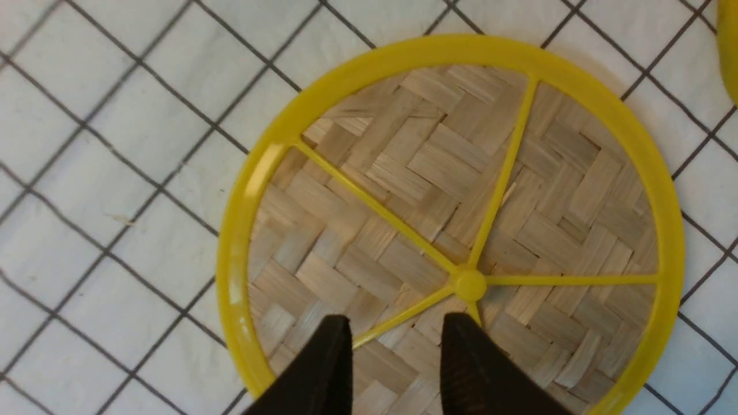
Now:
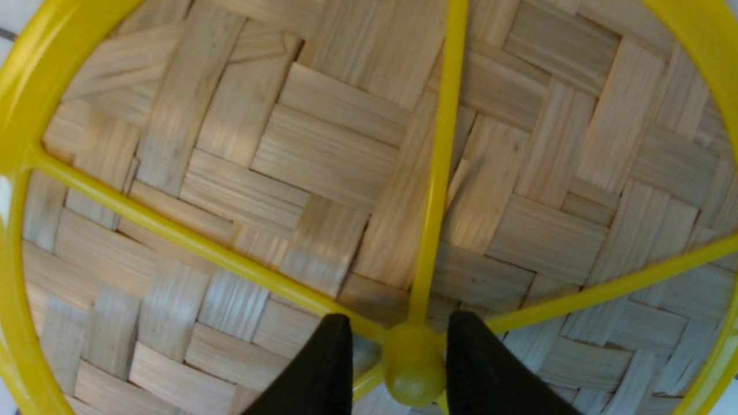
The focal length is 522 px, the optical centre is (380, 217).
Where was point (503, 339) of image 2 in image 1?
[516, 290]
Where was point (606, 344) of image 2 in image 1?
[571, 317]
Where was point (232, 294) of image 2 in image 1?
[377, 230]
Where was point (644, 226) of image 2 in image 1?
[601, 251]
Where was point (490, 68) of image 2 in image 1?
[533, 146]
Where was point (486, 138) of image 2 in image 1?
[525, 180]
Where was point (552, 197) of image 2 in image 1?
[554, 220]
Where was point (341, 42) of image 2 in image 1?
[464, 118]
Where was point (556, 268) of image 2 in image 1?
[550, 261]
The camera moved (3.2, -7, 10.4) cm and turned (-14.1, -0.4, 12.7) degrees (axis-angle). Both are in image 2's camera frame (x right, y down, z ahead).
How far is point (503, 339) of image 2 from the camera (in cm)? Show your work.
In image 1: (516, 290)
Lens distortion: small
With the camera's turn undone = (516, 290) rotated by (14.1, 0.4, -12.7) degrees = (519, 130)
Parallax in y = 130 - 339 = -209 px
Pixels from centre = 130 - 217 = -87 px
Depth = (focal length * move down - pixels from centre * move ahead) / parallax = (522 * (-7) - (-87) * 10.4) / (-209) = (-3654 - (-904.8)) / (-209) = -2749.2 / (-209) = 13.2 cm
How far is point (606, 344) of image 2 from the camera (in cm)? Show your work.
In image 1: (571, 317)
Lens distortion: small
With the camera's turn undone = (571, 317) rotated by (14.1, 0.4, -12.7) degrees = (577, 144)
Parallax in y = 144 - 344 = -200 px
Pixels from centre = 144 - 217 = -73 px
Depth = (focal length * move down - pixels from centre * move ahead) / parallax = (522 * (-7) - (-73) * 10.4) / (-200) = (-3654 - (-759.2)) / (-200) = -2894.8 / (-200) = 14.5 cm
